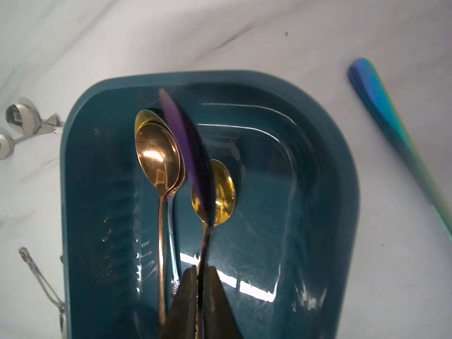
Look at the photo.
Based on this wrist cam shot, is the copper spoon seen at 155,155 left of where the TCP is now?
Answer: Yes
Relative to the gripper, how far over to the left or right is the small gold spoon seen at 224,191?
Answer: 1.7 centimeters right
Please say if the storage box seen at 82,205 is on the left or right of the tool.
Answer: Left
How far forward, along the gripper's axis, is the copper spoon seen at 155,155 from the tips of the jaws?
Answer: 6.9 centimeters
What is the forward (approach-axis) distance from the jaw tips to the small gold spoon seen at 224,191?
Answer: 5.1 centimeters
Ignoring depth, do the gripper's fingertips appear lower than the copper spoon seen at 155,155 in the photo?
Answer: Yes
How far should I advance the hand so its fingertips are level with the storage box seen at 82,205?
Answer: 5.3 centimeters
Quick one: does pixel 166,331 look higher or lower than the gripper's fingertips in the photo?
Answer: Lower
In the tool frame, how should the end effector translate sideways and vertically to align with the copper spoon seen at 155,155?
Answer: 3.4 centimeters left; 3.3 centimeters up
